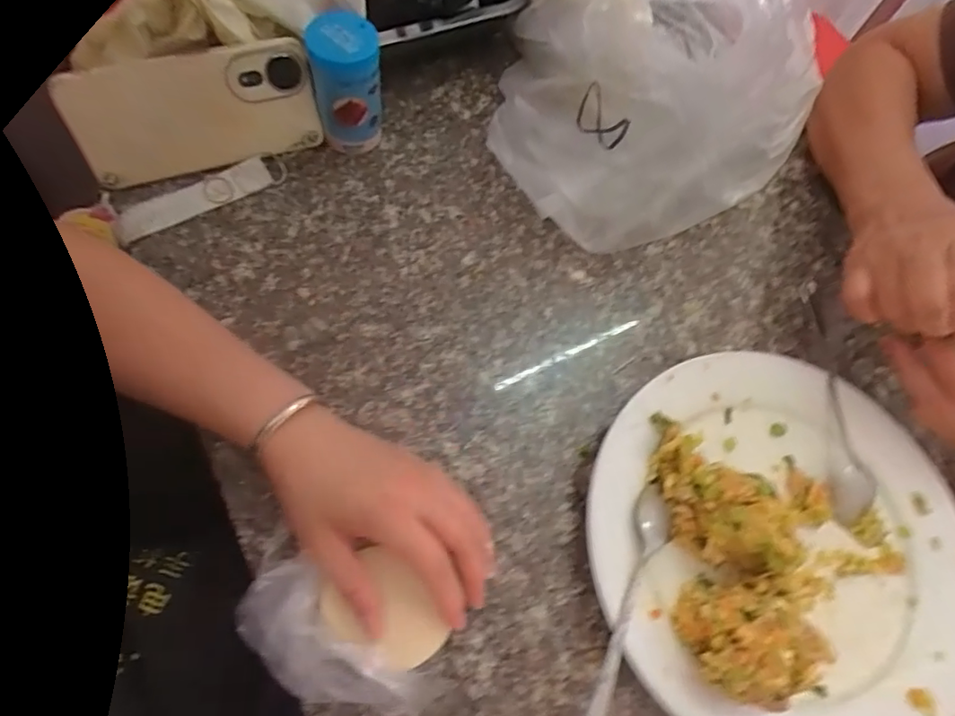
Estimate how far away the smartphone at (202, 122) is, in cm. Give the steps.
Edge pixels: (70, 134), (310, 82)
True span across the view ≈ 17.8 cm
Apparent span = √((310 − 70)² + (134 − 82)²) = 246 px
Focal length ≈ 550 px
Distance = focal length × true span ÷ apparent span = 550 × 17.8 ÷ 246 = 39.8 cm
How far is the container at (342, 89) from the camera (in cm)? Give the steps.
Edge pixels: (333, 9), (364, 152)
True span across the view ≈ 11.1 cm
Apparent span = √((364 − 333)² + (152 − 9)²) = 146 px
Distance = focal length × true span ÷ apparent span = 550 × 11.1 ÷ 146 = 41.8 cm
